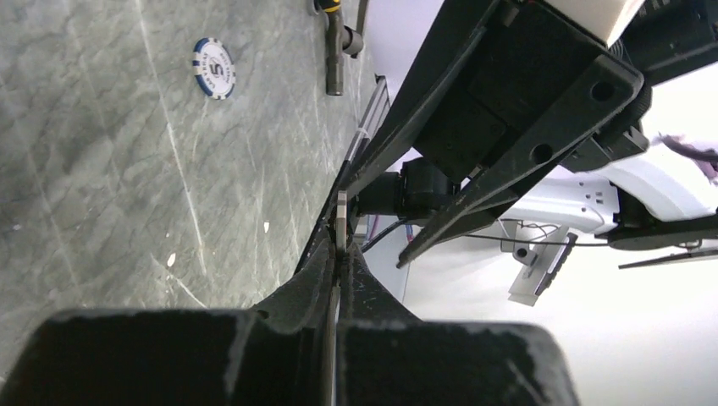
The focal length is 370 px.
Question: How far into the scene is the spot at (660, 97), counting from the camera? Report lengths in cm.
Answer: Around 57.8 cm.

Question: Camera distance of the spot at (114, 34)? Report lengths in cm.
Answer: 17.9 cm.

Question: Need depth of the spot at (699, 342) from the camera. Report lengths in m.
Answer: Roughly 1.147 m.

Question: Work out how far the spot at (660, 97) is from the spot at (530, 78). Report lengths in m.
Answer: I'd say 0.592 m.

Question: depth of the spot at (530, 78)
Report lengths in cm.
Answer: Around 16.2 cm.

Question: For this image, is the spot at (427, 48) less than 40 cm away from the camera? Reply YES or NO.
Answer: YES

